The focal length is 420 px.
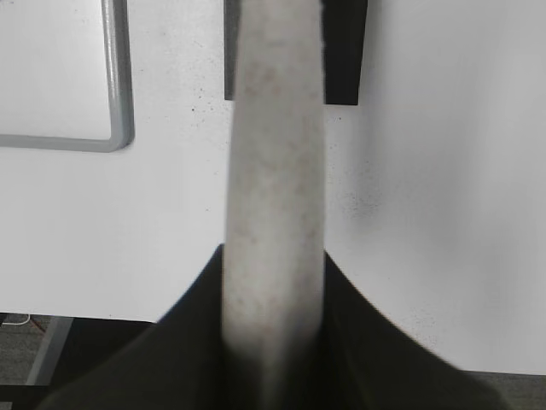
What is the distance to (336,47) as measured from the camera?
0.770 feet

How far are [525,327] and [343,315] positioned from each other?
0.277 metres

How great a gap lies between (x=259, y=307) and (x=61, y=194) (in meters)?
0.234

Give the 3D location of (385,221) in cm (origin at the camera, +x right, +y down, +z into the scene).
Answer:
(7.2, 2.1, 27.2)

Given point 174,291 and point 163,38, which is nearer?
point 163,38

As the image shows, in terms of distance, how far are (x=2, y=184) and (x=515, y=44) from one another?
0.320 meters

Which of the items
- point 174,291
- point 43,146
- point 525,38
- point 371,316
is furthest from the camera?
point 174,291

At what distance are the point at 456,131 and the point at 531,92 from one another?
0.147 ft

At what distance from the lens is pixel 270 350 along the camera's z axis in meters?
0.082

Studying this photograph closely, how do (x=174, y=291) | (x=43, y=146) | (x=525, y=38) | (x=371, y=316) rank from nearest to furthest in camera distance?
1. (x=371, y=316)
2. (x=525, y=38)
3. (x=43, y=146)
4. (x=174, y=291)

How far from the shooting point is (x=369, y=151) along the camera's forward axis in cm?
25.7

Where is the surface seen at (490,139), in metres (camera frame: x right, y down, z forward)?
(0.129, -0.030, 0.252)

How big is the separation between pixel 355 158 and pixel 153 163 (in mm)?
126

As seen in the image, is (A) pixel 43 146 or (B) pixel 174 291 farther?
(B) pixel 174 291

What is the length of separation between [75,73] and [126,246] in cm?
11.4

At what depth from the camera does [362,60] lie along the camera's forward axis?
240 millimetres

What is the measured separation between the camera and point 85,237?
0.926 feet

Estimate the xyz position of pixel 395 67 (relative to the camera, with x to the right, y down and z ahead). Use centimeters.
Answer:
(6.9, -6.9, 24.0)

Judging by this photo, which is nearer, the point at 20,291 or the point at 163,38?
the point at 163,38

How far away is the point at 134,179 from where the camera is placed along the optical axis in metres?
0.268

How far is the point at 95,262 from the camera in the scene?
288 mm

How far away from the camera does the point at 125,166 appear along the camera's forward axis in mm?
266

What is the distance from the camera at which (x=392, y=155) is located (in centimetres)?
25.7
